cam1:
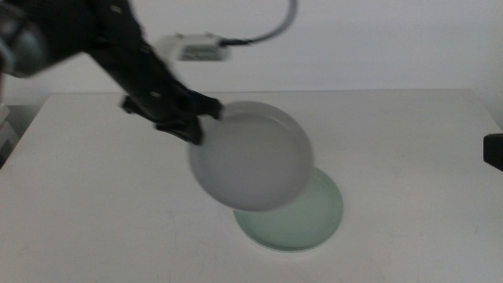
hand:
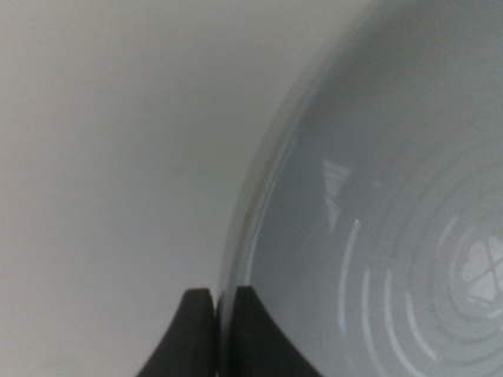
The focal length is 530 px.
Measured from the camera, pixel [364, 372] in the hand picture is 6.2 inches away.
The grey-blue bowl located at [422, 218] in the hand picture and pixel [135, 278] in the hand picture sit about 5.6 inches from each other.
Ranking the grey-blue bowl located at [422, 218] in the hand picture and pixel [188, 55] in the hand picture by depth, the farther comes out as pixel [188, 55] in the hand picture.
